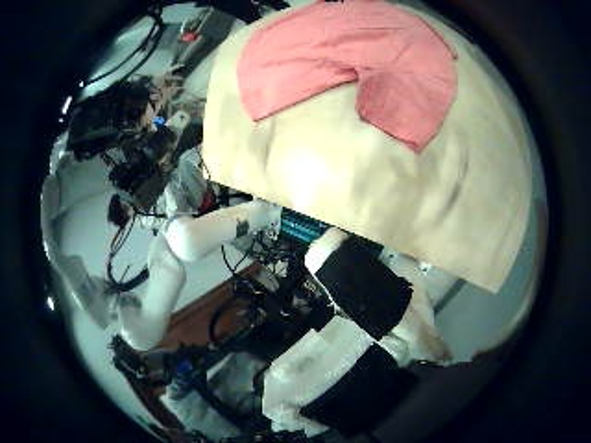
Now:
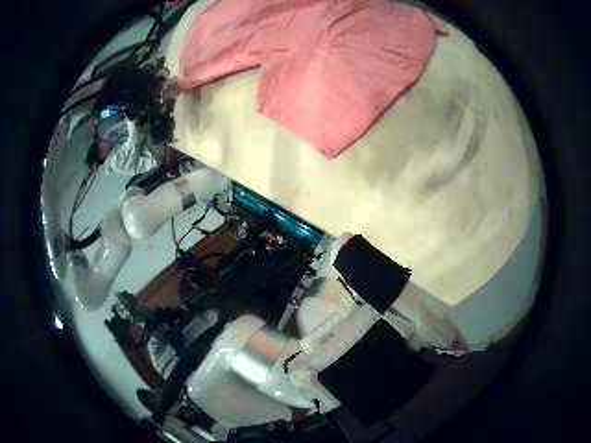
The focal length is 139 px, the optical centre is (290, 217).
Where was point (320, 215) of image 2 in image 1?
[382, 229]
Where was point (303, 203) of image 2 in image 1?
[366, 222]
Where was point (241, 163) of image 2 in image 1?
[301, 192]
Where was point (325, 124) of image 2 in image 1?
[381, 152]
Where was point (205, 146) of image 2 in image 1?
[259, 179]
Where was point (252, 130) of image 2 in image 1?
[315, 161]
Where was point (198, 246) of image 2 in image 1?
[221, 288]
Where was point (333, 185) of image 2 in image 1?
[392, 200]
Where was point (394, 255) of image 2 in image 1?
[446, 254]
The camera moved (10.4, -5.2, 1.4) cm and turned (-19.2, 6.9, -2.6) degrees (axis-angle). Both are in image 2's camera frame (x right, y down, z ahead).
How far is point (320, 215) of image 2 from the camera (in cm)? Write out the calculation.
Match in image 1: (382, 229)
Lens distortion: too large to triangulate
Estimated depth ≈ 26.2 cm
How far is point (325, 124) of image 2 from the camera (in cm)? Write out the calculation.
Match in image 1: (381, 152)
Lens distortion: too large to triangulate
Estimated depth ≈ 17.2 cm
